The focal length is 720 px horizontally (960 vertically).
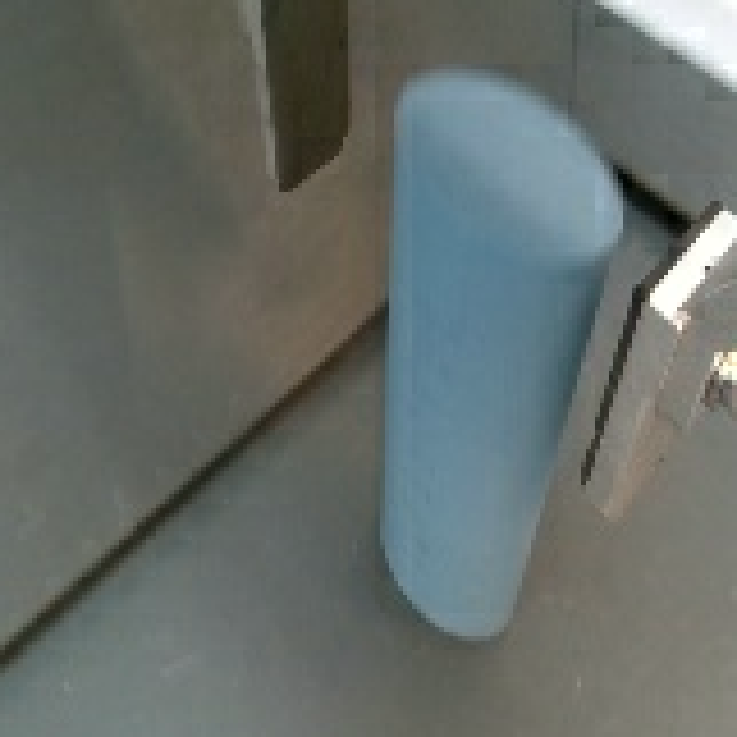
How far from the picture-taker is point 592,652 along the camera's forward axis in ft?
0.597

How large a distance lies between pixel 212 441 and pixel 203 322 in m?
0.025

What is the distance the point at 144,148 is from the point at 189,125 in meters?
0.014

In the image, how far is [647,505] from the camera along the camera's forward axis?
204mm

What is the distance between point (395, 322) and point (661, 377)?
52 mm

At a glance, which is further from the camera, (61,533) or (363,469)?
(363,469)

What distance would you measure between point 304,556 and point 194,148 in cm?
8.8

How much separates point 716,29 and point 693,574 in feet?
0.492

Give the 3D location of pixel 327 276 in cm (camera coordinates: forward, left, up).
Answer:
(22.2, 1.2, 2.1)

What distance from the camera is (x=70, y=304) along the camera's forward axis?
0.599 feet

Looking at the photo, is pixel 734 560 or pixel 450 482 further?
pixel 734 560

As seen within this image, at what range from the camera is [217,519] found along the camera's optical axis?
20.1cm

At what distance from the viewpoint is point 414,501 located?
0.160 metres

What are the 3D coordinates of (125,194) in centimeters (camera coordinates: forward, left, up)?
(19.0, 6.2, 3.3)

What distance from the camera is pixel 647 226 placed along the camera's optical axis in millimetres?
264

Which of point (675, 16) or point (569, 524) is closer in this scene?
point (675, 16)

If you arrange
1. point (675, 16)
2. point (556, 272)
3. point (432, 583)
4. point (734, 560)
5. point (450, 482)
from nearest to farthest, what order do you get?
1. point (675, 16)
2. point (556, 272)
3. point (450, 482)
4. point (432, 583)
5. point (734, 560)

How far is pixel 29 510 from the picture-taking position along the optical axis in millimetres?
177

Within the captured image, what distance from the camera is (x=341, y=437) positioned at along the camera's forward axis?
0.215m

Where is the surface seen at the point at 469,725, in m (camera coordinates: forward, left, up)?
(0.172, -0.025, -0.066)

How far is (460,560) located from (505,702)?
0.036 m

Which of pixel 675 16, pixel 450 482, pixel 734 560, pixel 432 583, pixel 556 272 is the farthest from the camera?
pixel 734 560

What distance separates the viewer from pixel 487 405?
0.130m
